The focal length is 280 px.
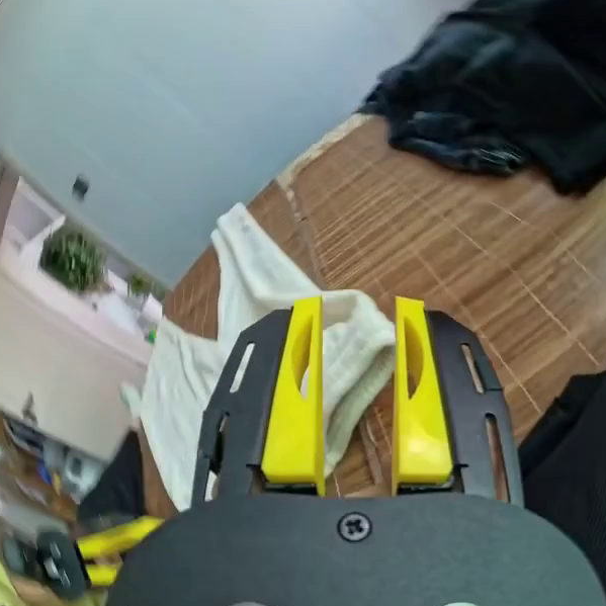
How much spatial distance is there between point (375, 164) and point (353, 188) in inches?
3.10

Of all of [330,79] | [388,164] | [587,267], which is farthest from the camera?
[330,79]

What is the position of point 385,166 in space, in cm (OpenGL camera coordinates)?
(16.1, 28.5, -53.1)

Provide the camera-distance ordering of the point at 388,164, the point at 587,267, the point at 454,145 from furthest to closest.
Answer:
the point at 388,164 → the point at 454,145 → the point at 587,267

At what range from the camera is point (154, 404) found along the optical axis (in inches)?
27.95

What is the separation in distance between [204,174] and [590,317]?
1544 millimetres

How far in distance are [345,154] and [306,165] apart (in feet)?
0.59

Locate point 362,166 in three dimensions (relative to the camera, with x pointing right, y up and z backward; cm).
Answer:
(12.5, 31.2, -59.5)

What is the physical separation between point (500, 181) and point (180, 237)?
1571 mm

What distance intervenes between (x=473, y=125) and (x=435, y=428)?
49.5 centimetres

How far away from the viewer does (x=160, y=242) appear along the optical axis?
5.041 feet

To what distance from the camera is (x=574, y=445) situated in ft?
0.40

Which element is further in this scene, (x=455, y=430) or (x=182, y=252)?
(x=182, y=252)

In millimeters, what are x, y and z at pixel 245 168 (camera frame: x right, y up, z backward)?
(-307, 662, -1334)

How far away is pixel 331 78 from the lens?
105.8 cm

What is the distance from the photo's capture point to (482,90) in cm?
30.0

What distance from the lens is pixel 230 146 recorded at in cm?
125.7

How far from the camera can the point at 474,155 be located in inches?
13.12

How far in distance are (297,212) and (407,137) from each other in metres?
0.31

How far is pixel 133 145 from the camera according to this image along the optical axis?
46.92 inches

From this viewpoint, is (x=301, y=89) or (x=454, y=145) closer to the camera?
(x=454, y=145)

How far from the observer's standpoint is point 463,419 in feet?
0.20

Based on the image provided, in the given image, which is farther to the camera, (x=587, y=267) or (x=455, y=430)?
(x=587, y=267)
